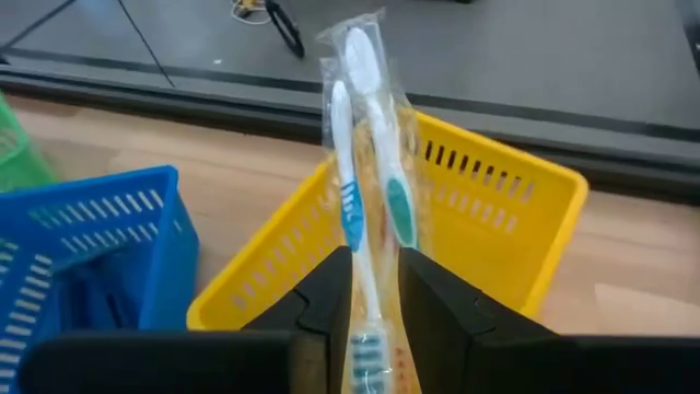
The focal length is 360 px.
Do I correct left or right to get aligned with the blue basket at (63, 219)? left
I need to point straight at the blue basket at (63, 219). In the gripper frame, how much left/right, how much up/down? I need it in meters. left by 0.176, down by 0.027
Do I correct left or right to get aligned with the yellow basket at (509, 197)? right
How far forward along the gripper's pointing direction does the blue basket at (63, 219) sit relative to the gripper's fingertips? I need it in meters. 0.091
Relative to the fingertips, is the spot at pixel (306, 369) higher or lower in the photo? Lower.
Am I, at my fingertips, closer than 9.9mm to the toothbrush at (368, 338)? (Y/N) N.
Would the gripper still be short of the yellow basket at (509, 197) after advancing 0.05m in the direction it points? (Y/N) Y.
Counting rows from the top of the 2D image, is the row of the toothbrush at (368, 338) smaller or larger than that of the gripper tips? Larger.
